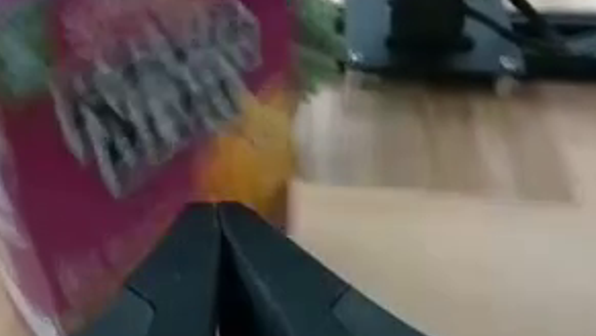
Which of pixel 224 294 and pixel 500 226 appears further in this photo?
pixel 500 226

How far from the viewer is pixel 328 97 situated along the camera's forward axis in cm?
50.9

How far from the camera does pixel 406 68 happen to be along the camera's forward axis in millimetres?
506

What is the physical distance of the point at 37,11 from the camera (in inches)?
3.98

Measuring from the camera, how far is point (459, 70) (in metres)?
0.510

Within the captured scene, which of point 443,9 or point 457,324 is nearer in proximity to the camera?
point 457,324

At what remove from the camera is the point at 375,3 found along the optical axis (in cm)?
53.0

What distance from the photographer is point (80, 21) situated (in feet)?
0.352

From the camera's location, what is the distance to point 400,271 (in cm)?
21.3

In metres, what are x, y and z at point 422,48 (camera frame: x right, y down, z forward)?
(0.089, -0.089, 0.513)

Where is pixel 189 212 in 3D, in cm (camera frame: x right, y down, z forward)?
(-1.6, 0.7, 9.9)

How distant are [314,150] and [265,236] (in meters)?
0.376

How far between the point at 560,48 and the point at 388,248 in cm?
36.5

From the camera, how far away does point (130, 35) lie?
115 millimetres

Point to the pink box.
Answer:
(115,72)

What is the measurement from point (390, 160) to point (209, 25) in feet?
1.134

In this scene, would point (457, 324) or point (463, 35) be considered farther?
point (463, 35)

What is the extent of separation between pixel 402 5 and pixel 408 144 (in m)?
0.105
